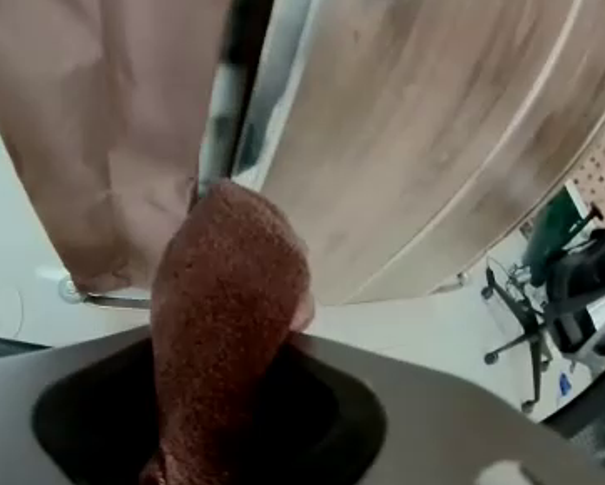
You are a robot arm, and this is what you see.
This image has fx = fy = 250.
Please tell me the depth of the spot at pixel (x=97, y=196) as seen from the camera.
Estimated at 259 millimeters.
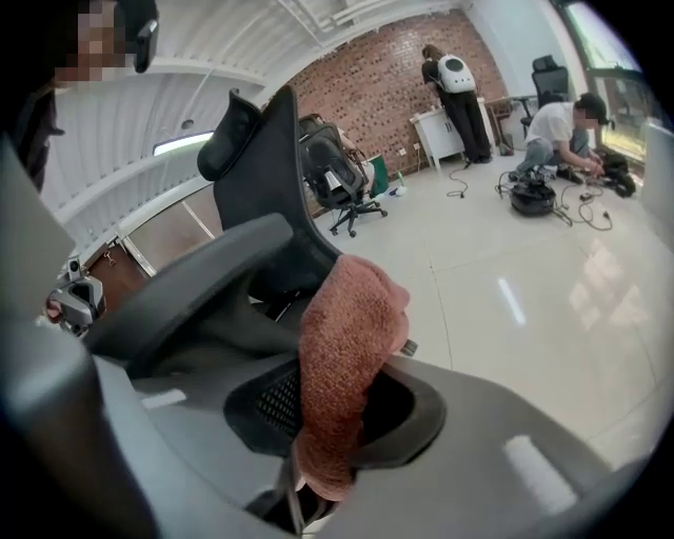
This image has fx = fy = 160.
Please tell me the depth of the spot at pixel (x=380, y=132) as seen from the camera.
Estimated at 1909 millimeters.
